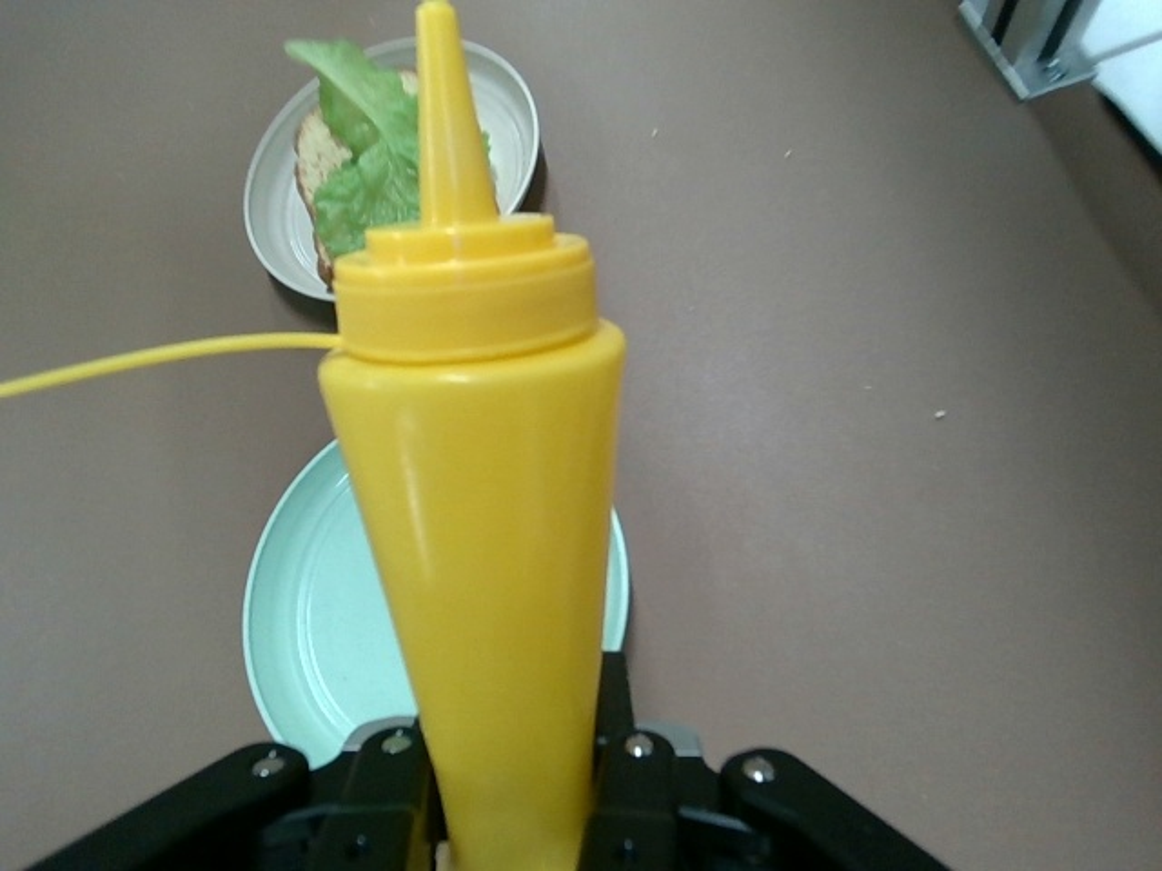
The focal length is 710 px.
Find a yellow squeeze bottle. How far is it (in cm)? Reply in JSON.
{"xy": [469, 381], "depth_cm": 8.1}
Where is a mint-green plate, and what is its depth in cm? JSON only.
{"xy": [324, 663], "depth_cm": 35.3}
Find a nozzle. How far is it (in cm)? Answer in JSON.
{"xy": [458, 195], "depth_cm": 8.6}
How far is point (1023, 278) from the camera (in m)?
0.353
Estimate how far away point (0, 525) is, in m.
0.437
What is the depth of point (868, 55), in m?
0.418
